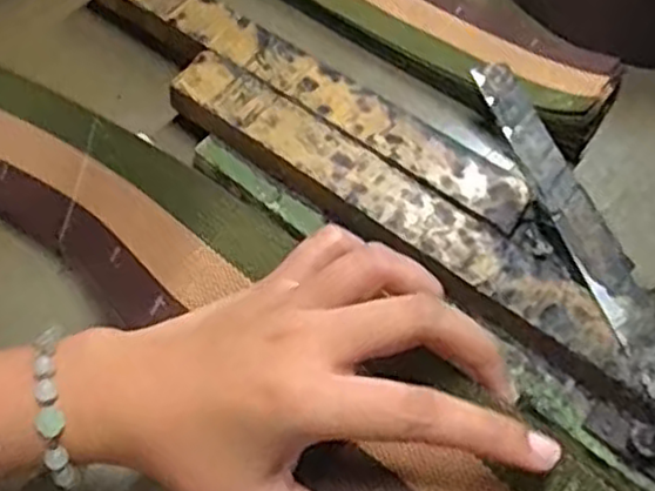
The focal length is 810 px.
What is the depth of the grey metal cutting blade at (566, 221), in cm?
44.8
